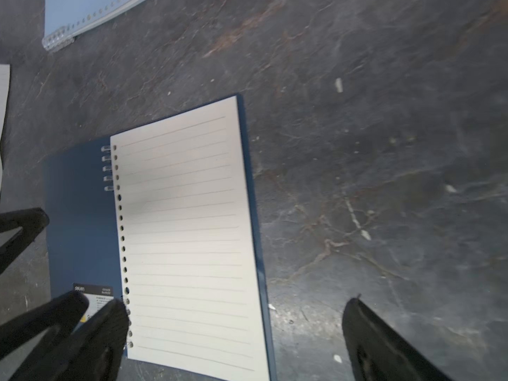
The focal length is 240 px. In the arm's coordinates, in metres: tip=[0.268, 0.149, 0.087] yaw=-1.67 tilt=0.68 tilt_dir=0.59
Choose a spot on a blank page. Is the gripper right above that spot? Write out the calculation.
Blank page: at (190, 283)
Spot straight below the gripper: (288, 258)
Gap right in the image ≈ -0.085 m
Gap up in the image ≈ -0.032 m
Image right, in the arm's axes = (cos(yaw), sin(yaw)) = (cos(-1.67), sin(-1.67)) = (-0.099, -0.995)
Image up, in the arm's axes = (-sin(yaw), cos(yaw)) = (0.995, -0.099)
Move = gap right * image right + gap up * image up = -0.085 * (-0.099, -0.995) + (-0.032) * (0.995, -0.099) = (-0.023, 0.088) m
New position = tip + move = (0.268, 0.149) + (-0.023, 0.088) = (0.245, 0.237) m
Length of the move = sqrt((-0.023)^2 + 0.088^2) = 0.091 m
Lined up (within 0.02 m)? 0.091 >= 0.02, so no
